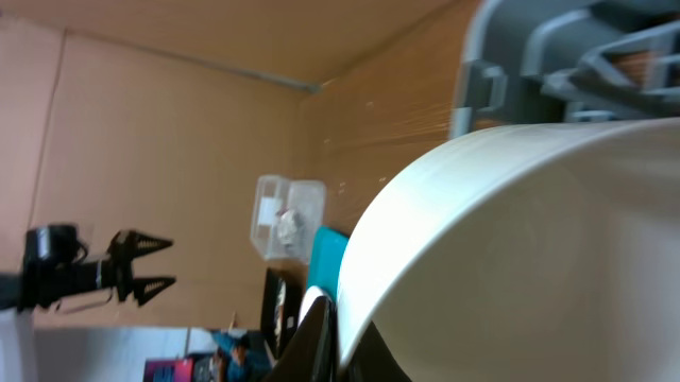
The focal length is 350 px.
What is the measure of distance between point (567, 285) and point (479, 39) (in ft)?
0.473

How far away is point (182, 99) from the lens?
999mm

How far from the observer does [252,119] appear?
1.068 metres

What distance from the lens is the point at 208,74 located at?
1013 millimetres

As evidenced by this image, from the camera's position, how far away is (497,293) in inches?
6.17

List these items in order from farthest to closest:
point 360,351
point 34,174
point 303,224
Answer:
1. point 34,174
2. point 303,224
3. point 360,351

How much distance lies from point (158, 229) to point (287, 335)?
513mm

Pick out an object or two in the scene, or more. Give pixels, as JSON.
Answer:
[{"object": "cup", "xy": [510, 244]}]

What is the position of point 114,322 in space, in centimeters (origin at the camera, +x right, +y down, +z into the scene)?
(-68.7, 40.9, 105.2)

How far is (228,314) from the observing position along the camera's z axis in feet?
3.698

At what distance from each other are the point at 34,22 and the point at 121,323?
86.4cm

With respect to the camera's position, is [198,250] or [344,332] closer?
[344,332]

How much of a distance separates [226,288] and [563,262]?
110.1 cm

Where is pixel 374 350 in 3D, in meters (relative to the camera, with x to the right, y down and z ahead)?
(0.007, 0.030, 0.064)

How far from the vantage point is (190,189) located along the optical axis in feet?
3.394

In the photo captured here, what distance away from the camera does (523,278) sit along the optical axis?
0.156m

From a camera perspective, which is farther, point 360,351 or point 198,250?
point 198,250

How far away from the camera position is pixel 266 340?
951 mm
